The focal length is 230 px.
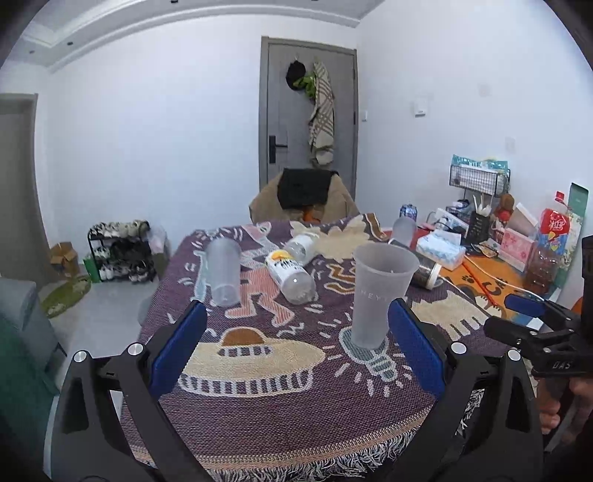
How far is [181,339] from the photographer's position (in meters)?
0.081

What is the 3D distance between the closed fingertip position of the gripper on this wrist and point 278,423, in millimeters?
201

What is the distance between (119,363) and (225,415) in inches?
9.21

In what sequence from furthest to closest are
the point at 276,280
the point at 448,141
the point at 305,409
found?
the point at 448,141 → the point at 276,280 → the point at 305,409

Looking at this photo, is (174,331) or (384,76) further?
(384,76)

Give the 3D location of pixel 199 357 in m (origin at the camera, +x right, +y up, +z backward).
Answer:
(-0.145, -0.180, -0.285)

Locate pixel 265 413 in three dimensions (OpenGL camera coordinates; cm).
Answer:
(-3.8, -21.5, -21.7)

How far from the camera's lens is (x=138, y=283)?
1.708 m

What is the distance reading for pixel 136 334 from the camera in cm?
116.9

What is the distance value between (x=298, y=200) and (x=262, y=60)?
135.5 centimetres

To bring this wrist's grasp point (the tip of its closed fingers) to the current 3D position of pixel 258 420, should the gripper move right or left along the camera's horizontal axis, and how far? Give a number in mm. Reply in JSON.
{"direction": "left", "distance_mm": 45}

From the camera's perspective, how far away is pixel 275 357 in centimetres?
30.5

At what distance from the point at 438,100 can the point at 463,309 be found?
1.206 m

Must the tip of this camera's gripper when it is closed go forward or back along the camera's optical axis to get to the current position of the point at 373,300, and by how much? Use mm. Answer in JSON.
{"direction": "forward", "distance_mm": 139}

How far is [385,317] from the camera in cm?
27.9

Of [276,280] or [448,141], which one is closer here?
[276,280]

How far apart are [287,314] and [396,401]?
244mm

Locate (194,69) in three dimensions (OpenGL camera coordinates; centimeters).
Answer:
(-86.2, 141.9, -138.8)

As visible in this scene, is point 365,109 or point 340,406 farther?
point 365,109

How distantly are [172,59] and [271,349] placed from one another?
2209 millimetres

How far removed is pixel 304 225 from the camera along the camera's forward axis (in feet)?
2.557

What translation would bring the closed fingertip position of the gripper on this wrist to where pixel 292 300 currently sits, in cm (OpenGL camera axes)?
(-0.7, -8.3, -28.5)

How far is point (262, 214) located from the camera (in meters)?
1.298

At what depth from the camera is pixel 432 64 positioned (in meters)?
0.889

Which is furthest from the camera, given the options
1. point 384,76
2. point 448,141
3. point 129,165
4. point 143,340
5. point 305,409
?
point 129,165

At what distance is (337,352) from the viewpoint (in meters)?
0.317

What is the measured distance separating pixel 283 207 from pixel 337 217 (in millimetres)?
318
